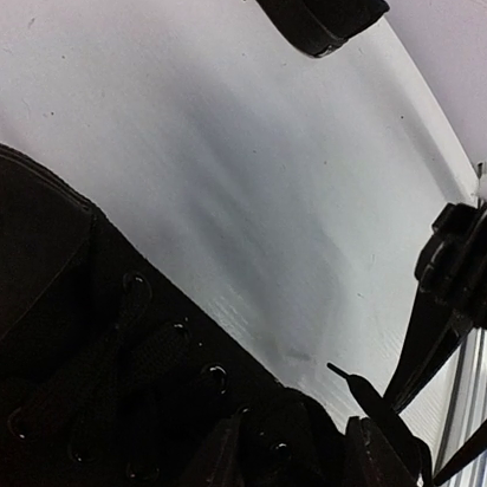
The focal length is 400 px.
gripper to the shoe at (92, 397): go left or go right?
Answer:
left
